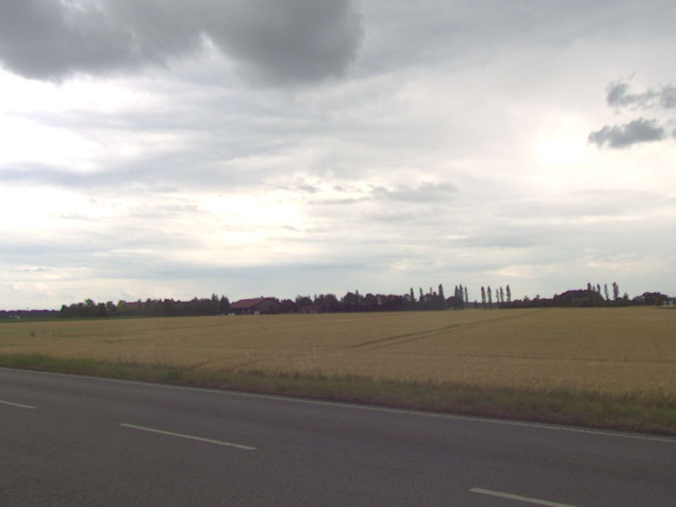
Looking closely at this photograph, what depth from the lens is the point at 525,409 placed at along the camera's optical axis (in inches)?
405

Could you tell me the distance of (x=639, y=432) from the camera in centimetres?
868

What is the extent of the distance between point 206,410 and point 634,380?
29.7ft

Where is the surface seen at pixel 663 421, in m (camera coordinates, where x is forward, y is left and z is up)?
(8.94, -4.40, -2.20)

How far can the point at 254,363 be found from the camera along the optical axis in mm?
23661

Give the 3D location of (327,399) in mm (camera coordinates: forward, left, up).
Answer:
(12746, 197, -2725)

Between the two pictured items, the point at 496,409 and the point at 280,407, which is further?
the point at 280,407

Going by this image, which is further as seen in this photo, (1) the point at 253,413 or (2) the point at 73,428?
(1) the point at 253,413

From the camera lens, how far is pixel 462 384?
15.2 meters

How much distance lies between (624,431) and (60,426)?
26.1ft

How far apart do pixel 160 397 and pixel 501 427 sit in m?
7.44

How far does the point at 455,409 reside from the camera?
35.6 ft

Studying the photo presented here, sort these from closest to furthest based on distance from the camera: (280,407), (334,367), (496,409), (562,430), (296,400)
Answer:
1. (562,430)
2. (496,409)
3. (280,407)
4. (296,400)
5. (334,367)

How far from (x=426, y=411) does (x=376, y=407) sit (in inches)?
41.1

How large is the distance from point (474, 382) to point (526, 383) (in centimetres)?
115

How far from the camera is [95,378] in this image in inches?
732

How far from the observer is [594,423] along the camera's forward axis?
9269mm

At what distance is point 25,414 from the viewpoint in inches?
437

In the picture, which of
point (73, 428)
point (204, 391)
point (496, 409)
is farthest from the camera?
point (204, 391)

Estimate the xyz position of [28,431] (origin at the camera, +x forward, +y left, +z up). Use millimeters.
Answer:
(9342, 4363, -2430)

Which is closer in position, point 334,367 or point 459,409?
point 459,409

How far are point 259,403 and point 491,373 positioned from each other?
7005 mm

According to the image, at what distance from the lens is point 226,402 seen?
12.6 metres
